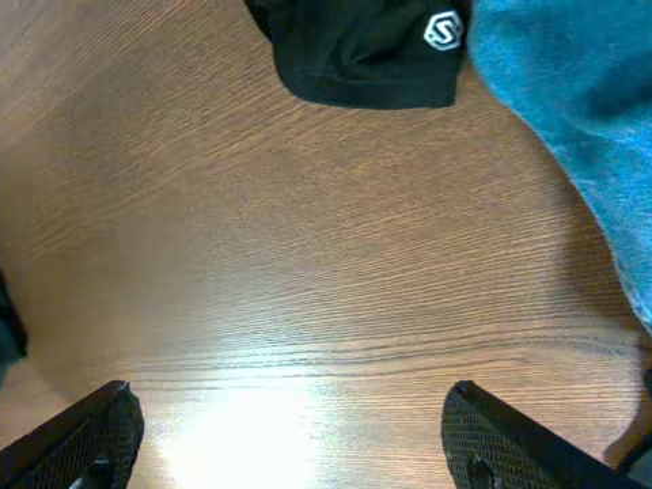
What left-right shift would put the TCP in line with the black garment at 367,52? 3.8 cm right
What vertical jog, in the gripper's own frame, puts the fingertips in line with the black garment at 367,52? 6.7 cm up
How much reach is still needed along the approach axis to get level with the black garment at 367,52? 17.0 cm
